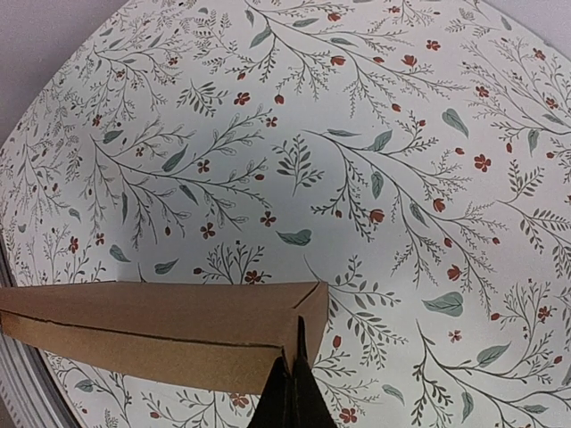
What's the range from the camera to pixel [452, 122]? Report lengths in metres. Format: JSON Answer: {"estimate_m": 0.241}
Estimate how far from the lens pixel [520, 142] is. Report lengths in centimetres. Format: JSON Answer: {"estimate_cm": 22.2}
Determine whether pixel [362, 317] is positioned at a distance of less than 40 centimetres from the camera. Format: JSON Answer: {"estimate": true}
